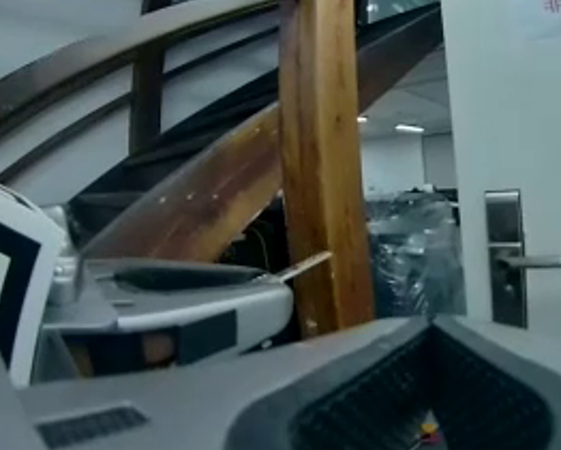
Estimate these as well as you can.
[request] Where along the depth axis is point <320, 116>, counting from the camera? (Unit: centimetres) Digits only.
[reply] 72.1
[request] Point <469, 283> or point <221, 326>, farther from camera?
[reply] point <469, 283>
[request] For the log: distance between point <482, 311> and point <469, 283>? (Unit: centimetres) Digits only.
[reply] 6.4
